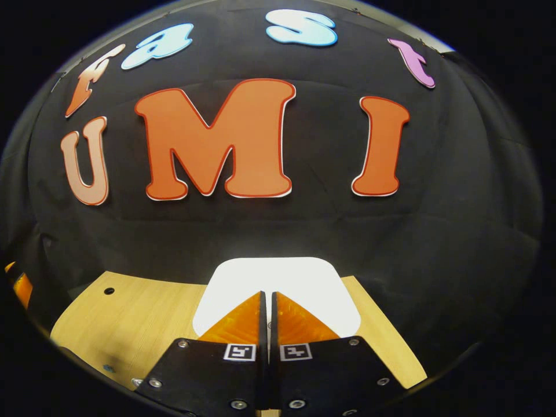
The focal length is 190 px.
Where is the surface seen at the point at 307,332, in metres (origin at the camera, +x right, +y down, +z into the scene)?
(0.019, 0.081, 0.084)

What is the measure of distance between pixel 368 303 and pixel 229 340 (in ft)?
1.95

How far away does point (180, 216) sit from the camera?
444 mm

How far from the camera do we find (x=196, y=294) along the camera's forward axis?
0.51 metres

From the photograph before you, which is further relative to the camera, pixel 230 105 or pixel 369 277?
pixel 369 277

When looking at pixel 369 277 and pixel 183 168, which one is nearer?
pixel 183 168

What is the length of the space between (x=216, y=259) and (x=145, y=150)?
40.3cm

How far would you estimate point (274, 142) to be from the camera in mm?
384

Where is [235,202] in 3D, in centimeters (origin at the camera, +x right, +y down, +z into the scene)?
(-10.3, -1.7, 44.2)

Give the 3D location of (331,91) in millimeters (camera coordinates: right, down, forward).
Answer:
(135, -321, 351)

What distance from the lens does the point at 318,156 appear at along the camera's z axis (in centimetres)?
41.4

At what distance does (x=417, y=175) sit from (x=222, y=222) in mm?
624

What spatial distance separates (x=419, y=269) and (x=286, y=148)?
646 millimetres

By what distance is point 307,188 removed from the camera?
1.463ft

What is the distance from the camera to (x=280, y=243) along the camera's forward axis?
1.690 feet

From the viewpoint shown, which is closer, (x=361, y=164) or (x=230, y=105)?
(x=230, y=105)

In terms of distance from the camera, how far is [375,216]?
0.50 metres

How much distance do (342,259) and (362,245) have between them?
0.276ft

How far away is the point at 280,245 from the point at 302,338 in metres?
0.44

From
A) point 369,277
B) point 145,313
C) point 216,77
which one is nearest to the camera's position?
point 216,77

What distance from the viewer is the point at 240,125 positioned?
356mm

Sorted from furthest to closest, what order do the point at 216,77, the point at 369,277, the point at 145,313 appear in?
the point at 369,277 > the point at 145,313 > the point at 216,77

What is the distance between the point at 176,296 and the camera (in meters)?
0.47
